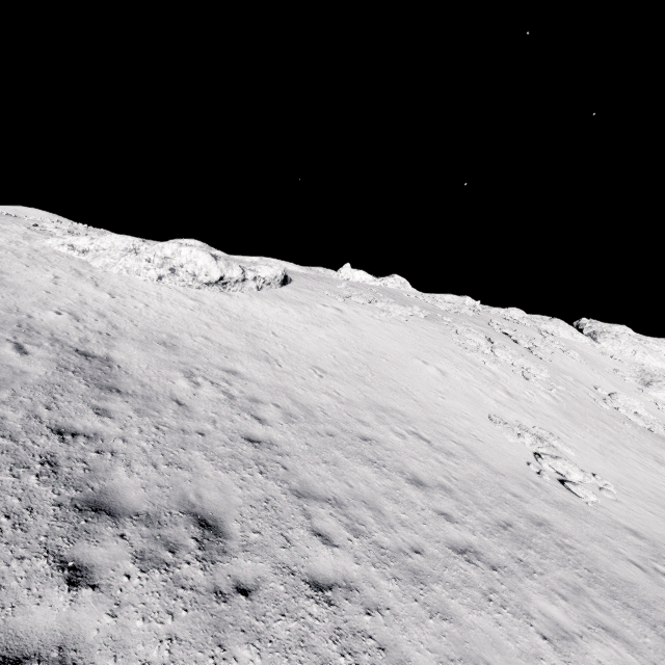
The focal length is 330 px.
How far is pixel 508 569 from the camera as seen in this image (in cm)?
811

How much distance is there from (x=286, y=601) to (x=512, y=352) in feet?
89.5

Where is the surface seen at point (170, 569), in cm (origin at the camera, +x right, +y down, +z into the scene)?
(-244, 358, 502)

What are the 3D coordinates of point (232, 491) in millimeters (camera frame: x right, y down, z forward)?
(-2119, 3371, 7027)

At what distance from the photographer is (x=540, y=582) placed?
8.08 m

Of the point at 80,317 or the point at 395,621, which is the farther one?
the point at 80,317

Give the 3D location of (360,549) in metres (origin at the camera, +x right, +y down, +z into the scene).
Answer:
(0.57, 4.49, 6.90)

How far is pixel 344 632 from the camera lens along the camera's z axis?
5.15 metres

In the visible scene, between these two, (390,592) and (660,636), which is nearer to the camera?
(390,592)

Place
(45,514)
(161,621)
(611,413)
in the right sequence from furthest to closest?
1. (611,413)
2. (45,514)
3. (161,621)

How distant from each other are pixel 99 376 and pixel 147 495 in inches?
186

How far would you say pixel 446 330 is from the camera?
93.0ft

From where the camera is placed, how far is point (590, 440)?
19.1m

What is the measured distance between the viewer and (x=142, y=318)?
14742 millimetres

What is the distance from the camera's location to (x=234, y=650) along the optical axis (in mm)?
4352

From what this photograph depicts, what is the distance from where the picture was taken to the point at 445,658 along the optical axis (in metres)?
5.39

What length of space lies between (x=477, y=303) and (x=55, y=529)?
196 ft

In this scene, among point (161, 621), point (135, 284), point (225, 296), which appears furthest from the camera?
point (225, 296)

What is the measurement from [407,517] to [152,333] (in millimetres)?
11589

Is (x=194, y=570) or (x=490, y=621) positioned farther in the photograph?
(x=490, y=621)

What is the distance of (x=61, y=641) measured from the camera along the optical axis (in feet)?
12.3

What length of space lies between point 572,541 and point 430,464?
455cm

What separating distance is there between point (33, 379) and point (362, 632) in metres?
8.92
